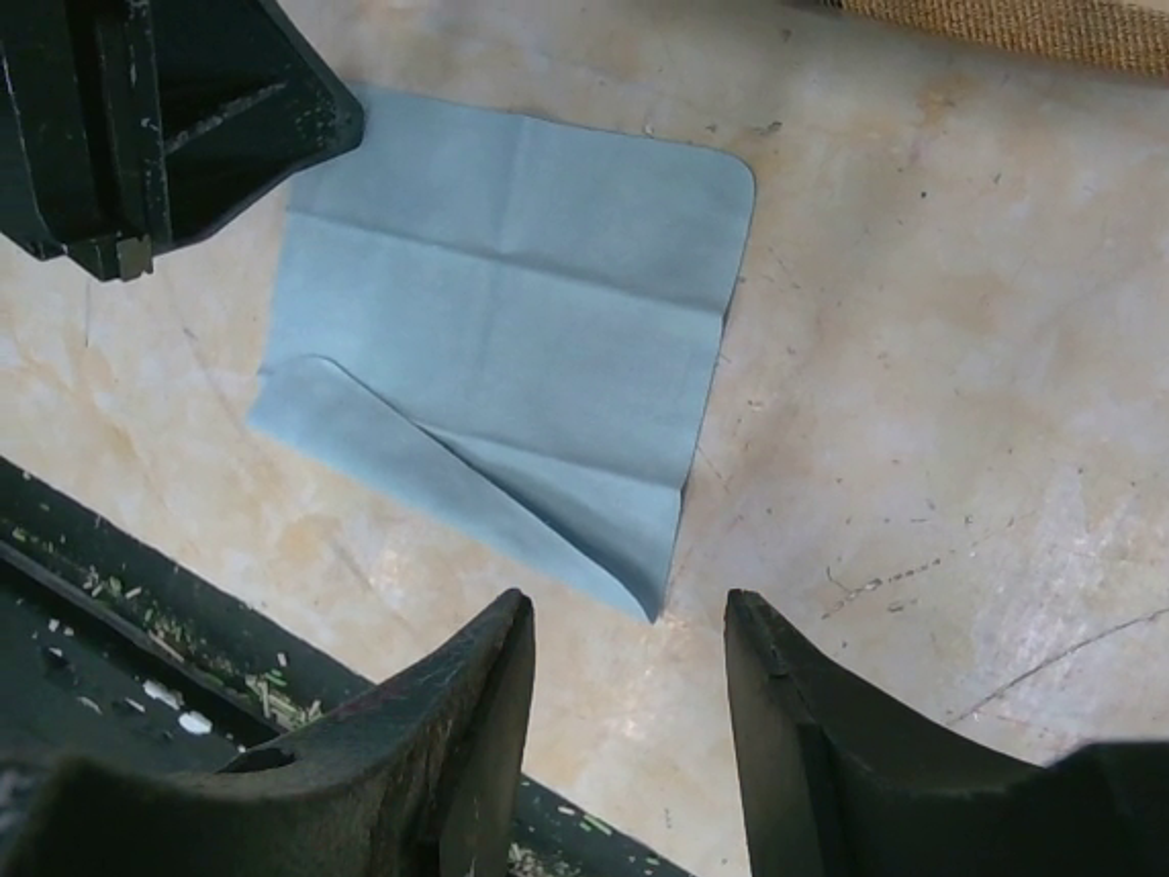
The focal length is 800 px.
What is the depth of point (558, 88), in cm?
21.2
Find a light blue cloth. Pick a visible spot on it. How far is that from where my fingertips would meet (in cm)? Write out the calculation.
Where the fingertips would meet: at (633, 606), depth ≈ 14.9 cm
Light blue cloth: at (505, 285), depth ≈ 22.0 cm
Forward = object depth - fingertip depth = 22.0 - 14.9 = 7.1 cm
Right of the fingertips ≈ -3.7 cm
Down from the fingertips ≈ -7.8 cm
Straight-line distance = sqrt(forward^2 + right^2 + down^2) = sqrt(7.1^2 + (-3.7)^2 + (-7.8)^2) = 11.2 cm
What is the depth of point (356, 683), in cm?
25.6
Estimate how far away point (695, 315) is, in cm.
20.8
